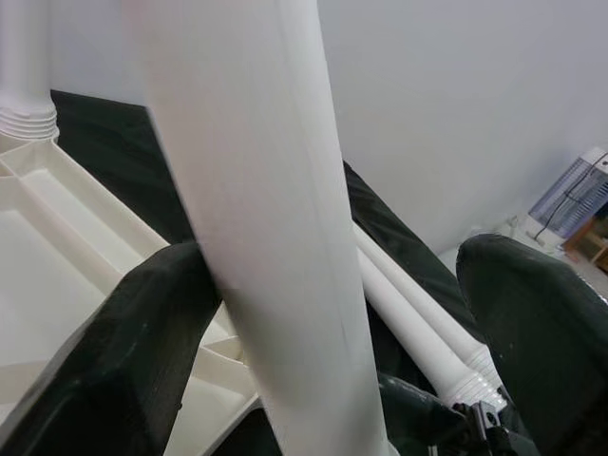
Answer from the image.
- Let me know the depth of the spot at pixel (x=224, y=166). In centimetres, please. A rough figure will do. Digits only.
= 7
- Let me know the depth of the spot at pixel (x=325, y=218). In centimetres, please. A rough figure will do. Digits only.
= 8
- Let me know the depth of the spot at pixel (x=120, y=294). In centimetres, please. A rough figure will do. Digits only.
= 7
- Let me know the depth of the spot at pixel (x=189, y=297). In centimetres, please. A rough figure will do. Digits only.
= 8
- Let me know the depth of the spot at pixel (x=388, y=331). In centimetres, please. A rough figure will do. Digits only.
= 41
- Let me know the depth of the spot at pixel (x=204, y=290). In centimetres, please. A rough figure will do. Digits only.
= 9
